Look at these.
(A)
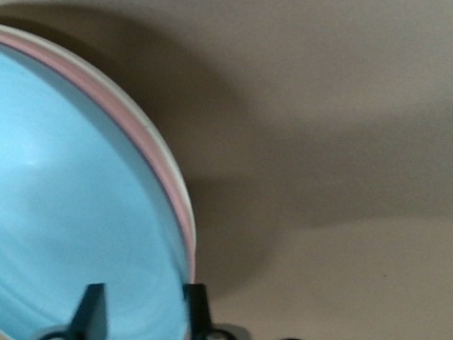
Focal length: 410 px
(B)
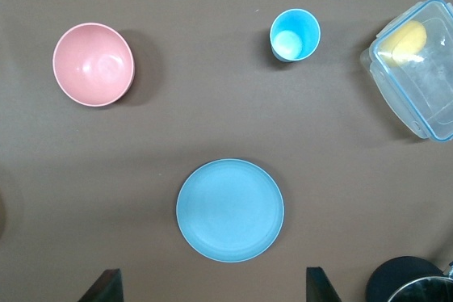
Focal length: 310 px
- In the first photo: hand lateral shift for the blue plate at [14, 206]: Left 8.0 centimeters.
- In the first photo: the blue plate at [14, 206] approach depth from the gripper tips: 7.5 centimeters.
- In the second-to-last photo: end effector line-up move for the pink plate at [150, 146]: Right 0.2 centimeters, up 6.4 centimeters.
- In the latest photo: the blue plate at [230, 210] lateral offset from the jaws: Right 0.4 centimeters.
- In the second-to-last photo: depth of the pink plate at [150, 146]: 15.4 centimeters.
